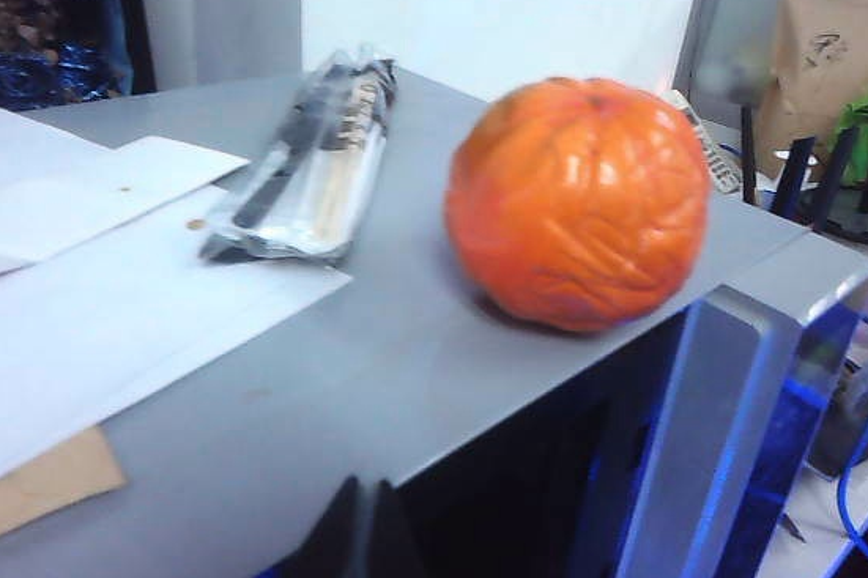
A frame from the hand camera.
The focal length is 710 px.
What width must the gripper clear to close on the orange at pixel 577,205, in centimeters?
Probably around 7.2 cm.

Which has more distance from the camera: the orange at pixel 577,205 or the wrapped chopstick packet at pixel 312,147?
The wrapped chopstick packet is the farther one.

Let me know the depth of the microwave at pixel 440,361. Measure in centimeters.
Close to 19.9 cm.

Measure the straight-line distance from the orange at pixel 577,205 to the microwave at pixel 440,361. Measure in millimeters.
Roughly 59 mm.

